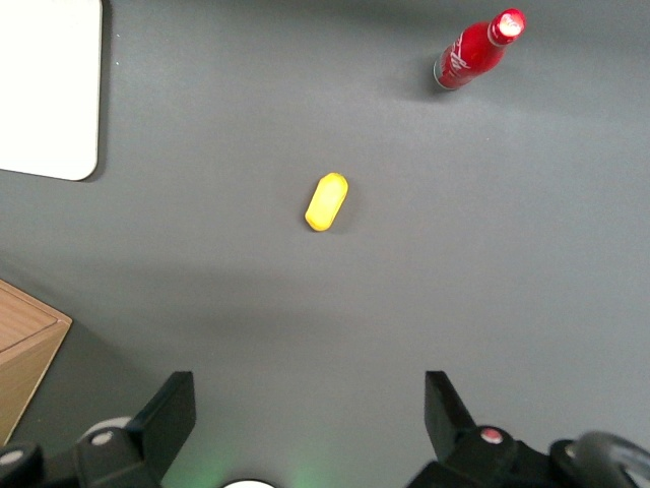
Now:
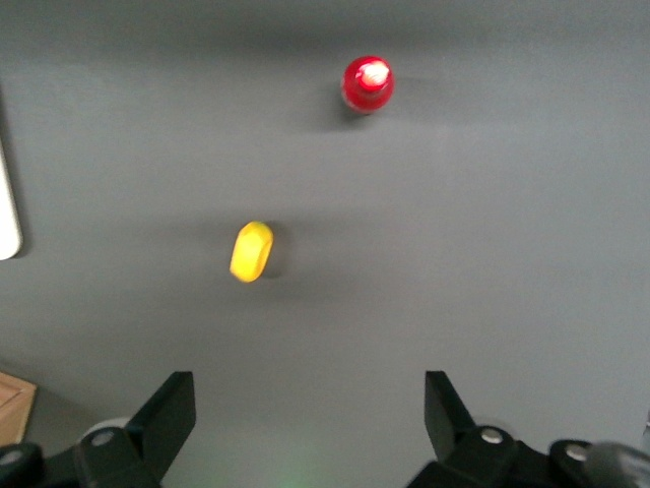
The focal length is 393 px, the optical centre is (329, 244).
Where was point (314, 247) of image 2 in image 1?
[383, 207]
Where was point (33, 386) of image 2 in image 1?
[69, 319]
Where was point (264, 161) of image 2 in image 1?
[351, 118]
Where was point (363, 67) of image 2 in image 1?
[503, 16]
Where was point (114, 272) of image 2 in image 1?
[182, 208]
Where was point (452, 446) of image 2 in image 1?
on the gripper
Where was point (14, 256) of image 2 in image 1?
[85, 179]
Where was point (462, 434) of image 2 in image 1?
on the gripper
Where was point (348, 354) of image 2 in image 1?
[397, 319]
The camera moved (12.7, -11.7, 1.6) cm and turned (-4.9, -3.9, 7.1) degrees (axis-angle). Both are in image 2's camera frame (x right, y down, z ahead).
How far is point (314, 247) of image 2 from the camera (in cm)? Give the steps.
In image 1: (383, 207)
Lens distortion: small
Corrected for the turn = (383, 207) rotated by (4.9, 3.9, -7.1) degrees = (404, 164)
Shift in x = 404 - 314 = 90 px
Pixels from centre = 404 - 329 = 75 px
Depth = (focal length × move right - pixels from centre × move ahead) / shift = (393 × 12.7 - 75 × 1.6) / 90 = (4991.1 - 120) / 90 = 4871.1 / 90 = 54.1 cm
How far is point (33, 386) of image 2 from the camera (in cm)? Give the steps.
In image 1: (69, 319)
Lens distortion: small
Corrected for the turn = (69, 319) rotated by (4.9, 3.9, -7.1) degrees = (118, 311)
Shift in x = 118 - 33 = 85 px
Pixels from centre = 118 - 329 = -211 px
Depth = (focal length × move right - pixels from centre × move ahead) / shift = (393 × 12.7 - (-211) × 1.6) / 85 = (4991.1 - (-337.6)) / 85 = 5328.7 / 85 = 62.7 cm
